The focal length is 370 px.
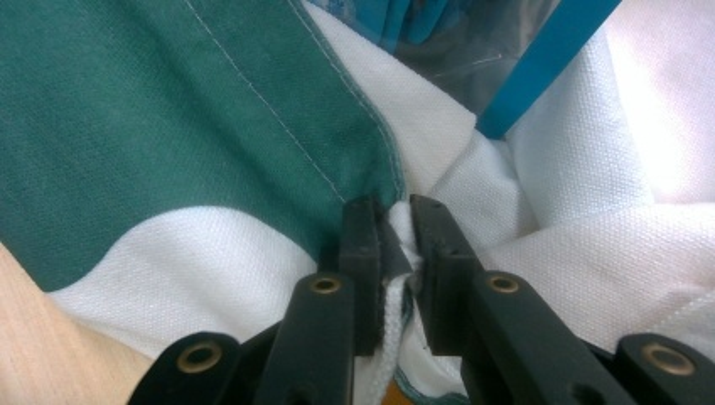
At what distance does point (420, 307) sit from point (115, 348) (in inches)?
2.95

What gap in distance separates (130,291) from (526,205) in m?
0.10

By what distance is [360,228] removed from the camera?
82mm

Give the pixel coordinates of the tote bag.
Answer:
(209,127)

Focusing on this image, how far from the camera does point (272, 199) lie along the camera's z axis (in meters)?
0.09

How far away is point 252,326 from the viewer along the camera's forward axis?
88 mm

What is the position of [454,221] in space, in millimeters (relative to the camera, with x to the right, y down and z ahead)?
(22, 5, 84)

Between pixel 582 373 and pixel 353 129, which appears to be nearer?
pixel 582 373

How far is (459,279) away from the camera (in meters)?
0.07

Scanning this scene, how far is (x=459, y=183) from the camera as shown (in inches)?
3.81

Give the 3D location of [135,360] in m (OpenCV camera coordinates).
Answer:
(-0.054, 0.039, 0.089)

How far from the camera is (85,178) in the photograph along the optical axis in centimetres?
8.3

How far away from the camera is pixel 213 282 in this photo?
0.09 meters

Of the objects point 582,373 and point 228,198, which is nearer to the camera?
point 582,373

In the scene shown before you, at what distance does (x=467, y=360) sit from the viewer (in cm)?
7.2

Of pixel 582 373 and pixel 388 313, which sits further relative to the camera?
pixel 388 313

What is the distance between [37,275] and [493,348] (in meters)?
0.10

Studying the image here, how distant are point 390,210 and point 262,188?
0.107ft
